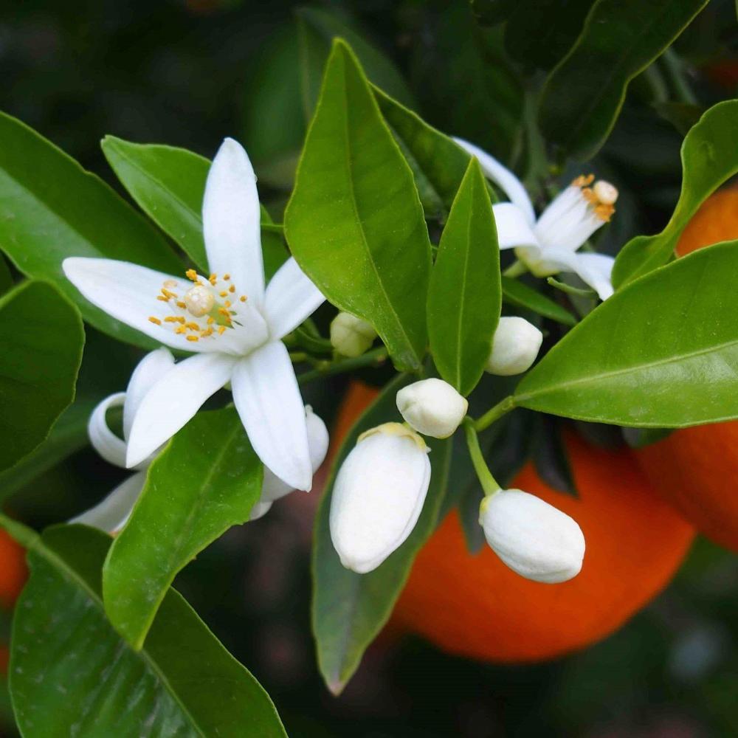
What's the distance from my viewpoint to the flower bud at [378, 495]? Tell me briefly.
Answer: Relative to the camera, the flower bud at [378, 495] sits at a depth of 15.6 cm.
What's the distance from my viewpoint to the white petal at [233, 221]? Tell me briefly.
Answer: Relative to the camera, the white petal at [233, 221] sits at a depth of 17.4 cm.
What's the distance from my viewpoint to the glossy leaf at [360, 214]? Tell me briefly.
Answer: Relative to the camera, the glossy leaf at [360, 214] sits at a depth of 15.9 cm.
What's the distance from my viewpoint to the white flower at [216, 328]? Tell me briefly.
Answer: Relative to the camera, the white flower at [216, 328] sits at a depth of 17.4 cm.
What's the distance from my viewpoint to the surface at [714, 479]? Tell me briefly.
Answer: Relative to the camera, the surface at [714, 479] sits at a depth of 19.6 cm.
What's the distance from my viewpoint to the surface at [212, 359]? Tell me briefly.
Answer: Relative to the camera, the surface at [212, 359] sits at a depth of 17.8 cm.
